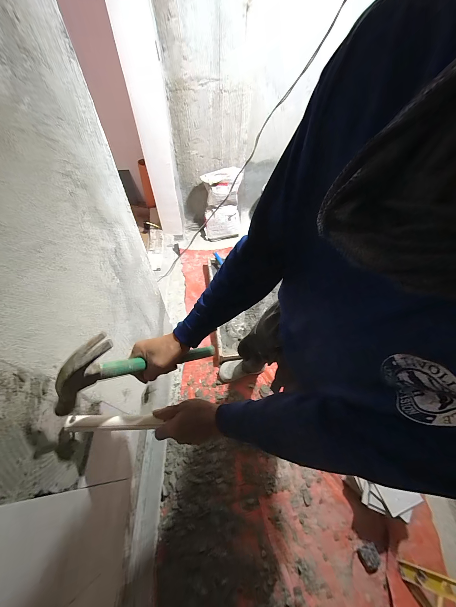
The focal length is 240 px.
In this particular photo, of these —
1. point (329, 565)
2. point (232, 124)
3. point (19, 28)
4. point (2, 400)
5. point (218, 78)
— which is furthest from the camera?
point (232, 124)

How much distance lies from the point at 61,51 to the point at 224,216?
1.462 meters

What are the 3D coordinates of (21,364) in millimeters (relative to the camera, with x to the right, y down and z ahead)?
(-285, 84, 328)

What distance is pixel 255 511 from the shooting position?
1.067 meters

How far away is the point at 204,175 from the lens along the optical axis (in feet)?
5.374

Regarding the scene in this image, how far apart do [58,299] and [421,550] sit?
163.3cm

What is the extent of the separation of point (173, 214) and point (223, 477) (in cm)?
171.8

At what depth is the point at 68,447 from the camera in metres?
0.421

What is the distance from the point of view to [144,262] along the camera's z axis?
2.825ft

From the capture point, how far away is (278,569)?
3.166ft

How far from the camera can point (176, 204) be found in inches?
71.57

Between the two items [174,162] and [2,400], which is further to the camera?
[174,162]

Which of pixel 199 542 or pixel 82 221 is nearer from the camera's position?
pixel 82 221

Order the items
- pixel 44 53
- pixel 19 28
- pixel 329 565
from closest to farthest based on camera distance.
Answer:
1. pixel 19 28
2. pixel 44 53
3. pixel 329 565

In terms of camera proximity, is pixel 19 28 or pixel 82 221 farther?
pixel 82 221

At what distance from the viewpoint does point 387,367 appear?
0.249 meters

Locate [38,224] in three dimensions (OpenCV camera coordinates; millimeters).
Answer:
(-288, -121, 363)

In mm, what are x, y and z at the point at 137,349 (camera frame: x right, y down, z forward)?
(-159, 81, 420)

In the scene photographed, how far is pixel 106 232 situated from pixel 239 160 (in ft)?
4.608

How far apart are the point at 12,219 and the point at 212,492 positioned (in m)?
1.265

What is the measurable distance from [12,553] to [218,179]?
181.1 cm

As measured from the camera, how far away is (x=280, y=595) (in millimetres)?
922

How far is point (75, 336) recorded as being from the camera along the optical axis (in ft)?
1.477
